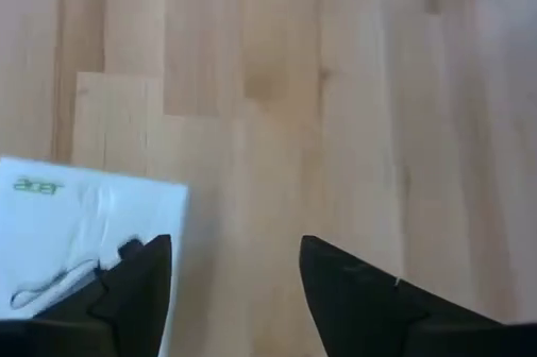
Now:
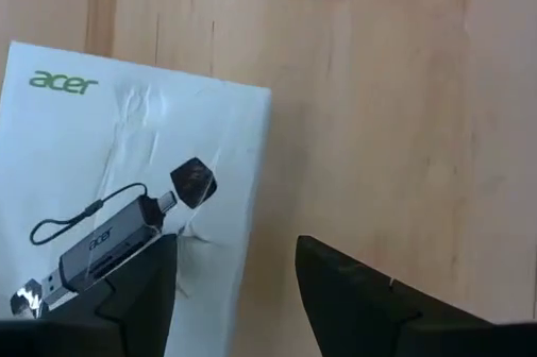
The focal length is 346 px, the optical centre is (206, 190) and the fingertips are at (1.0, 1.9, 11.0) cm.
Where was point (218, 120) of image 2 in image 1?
[150, 209]
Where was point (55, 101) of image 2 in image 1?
[33, 200]
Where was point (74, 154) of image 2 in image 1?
[43, 239]
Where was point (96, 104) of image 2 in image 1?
[62, 201]
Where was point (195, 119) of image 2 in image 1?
[133, 210]
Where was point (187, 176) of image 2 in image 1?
[128, 251]
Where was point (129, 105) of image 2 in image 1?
[86, 201]
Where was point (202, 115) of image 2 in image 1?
[138, 207]
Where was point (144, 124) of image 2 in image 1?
[98, 214]
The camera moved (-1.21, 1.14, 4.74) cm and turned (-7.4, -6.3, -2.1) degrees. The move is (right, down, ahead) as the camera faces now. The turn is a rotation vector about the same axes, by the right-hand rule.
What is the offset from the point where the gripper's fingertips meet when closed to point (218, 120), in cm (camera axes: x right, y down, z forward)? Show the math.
In image 1: (150, 209)
Lens distortion: small
Without the rotation = (150, 209) rotated by (7.4, 6.3, 2.1) degrees = (189, 163)
Disparity in y = 163 - 120 = 43 px
Pixels from centre = 163 - 190 = -27 px
Depth = (focal length · move down - pixels from centre · move ahead) / disparity = (346 · 1.14 - (-27) · 4.74) / 43 = (394.44 - (-127.98)) / 43 = 522.42 / 43 = 12.1 cm
Right of the camera = (x - centre x) · depth / focal length = (218 - 206) · 12.1 / 346 = 0.4 cm
Down from the camera = (y - centre y) · depth / focal length = (120 - 190) · 12.1 / 346 = -2.4 cm
Offset = (right, down, depth) - fingertips = (0.4, -2.4, 12.1) - (1.0, 1.9, 11.0) = (-0.6, -4.3, 1.1) cm
Between the fingers? no
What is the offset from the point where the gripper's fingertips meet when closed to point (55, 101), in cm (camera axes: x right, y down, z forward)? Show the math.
In image 1: (33, 200)
Lens distortion: small
Without the rotation = (33, 200) rotated by (7.4, 6.3, 2.1) degrees = (78, 150)
Disparity in y = 150 - 101 = 49 px
Pixels from centre = 150 - 190 = -40 px
Depth = (focal length · move down - pixels from centre · move ahead) / disparity = (346 · 1.14 - (-40) · 4.74) / 49 = (394.44 - (-189.6)) / 49 = 584.04 / 49 = 11.9 cm
Right of the camera = (x - centre x) · depth / focal length = (55 - 206) · 11.9 / 346 = -5.2 cm
Down from the camera = (y - centre y) · depth / focal length = (101 - 190) · 11.9 / 346 = -3.1 cm
Offset = (right, down, depth) - fingertips = (-5.2, -3.1, 11.9) - (1.0, 1.9, 11.0) = (-6.2, -5.0, 0.9) cm
Between the fingers? no
